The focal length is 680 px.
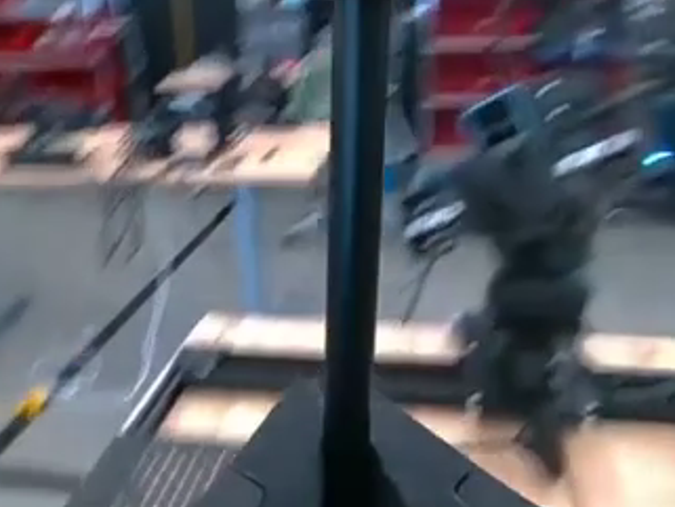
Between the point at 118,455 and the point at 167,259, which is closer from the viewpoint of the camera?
the point at 118,455

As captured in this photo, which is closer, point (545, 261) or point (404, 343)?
point (545, 261)

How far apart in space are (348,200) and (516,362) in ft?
2.032

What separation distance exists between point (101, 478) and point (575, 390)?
0.455 m

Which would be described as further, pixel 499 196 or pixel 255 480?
pixel 499 196

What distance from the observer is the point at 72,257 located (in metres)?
3.483

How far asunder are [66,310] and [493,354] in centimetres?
260.6

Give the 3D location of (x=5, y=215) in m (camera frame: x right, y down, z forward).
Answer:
(-2.100, -0.243, 4.137)

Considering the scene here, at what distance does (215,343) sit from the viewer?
80.2 centimetres

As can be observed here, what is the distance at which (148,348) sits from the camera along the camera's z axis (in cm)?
257.3

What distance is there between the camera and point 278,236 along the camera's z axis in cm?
371.1

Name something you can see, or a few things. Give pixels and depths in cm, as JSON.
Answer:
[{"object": "black candle stick holder", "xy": [354, 232], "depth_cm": 7.9}]

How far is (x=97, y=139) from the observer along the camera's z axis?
2.229 meters

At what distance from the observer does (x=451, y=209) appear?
0.529 meters

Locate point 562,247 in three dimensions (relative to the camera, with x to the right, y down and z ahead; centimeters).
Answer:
(18.9, -0.4, 59.8)

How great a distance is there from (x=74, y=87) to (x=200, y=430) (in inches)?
176.98

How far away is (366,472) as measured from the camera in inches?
3.18

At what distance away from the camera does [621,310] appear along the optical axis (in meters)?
2.763
